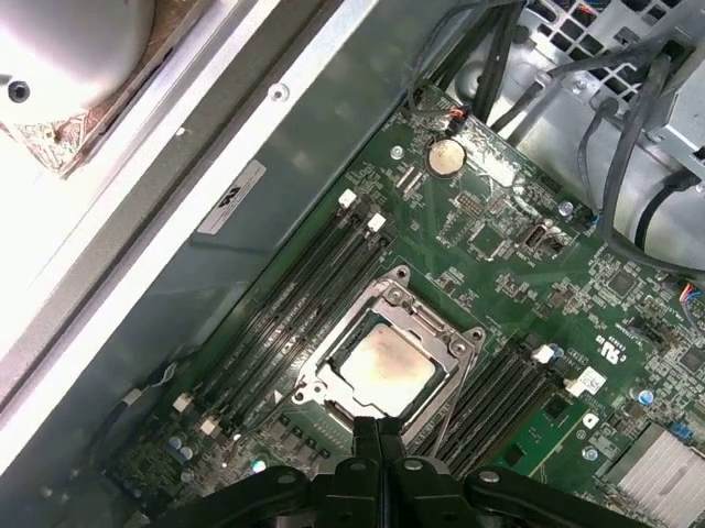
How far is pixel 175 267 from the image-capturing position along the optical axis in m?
0.148

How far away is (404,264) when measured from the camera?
253mm

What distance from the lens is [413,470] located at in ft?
0.357

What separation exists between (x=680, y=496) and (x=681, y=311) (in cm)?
10.1

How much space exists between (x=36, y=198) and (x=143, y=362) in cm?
17.2

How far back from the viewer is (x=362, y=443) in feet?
0.416

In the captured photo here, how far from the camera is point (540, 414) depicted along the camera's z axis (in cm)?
23.7

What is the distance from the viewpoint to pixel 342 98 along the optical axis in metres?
0.165

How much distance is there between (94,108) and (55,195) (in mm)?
64

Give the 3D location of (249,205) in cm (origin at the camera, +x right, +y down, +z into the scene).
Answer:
(-3.8, -2.4, 16.5)

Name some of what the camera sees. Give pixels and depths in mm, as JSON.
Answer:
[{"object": "cpu cover", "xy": [433, 319], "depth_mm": 246}]

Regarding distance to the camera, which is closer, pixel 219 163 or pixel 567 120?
pixel 219 163

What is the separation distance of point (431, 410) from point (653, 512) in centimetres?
13.3

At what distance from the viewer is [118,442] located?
24.0 cm

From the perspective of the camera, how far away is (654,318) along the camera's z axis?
0.245 metres

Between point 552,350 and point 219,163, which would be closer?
point 219,163

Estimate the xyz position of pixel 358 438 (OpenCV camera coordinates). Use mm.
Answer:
(3, 52, 133)

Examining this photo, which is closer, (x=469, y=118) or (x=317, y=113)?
(x=317, y=113)
